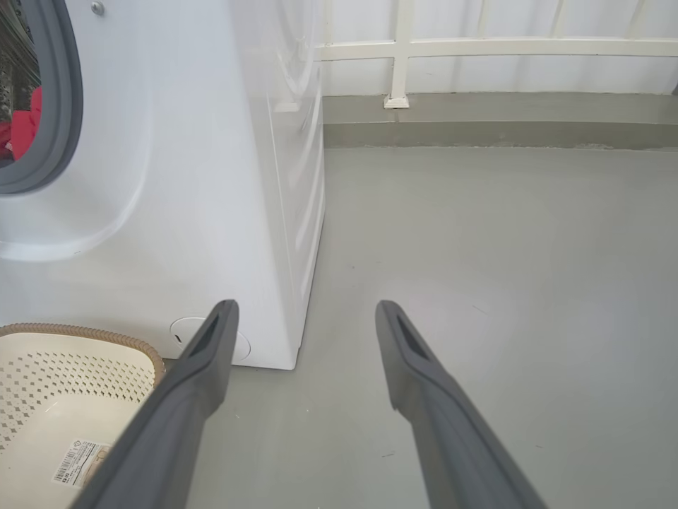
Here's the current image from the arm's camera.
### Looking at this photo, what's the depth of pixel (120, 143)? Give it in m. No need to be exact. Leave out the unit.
0.28

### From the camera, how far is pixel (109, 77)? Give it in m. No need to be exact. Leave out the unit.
0.25

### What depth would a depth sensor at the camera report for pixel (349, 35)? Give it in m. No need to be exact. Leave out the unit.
1.06

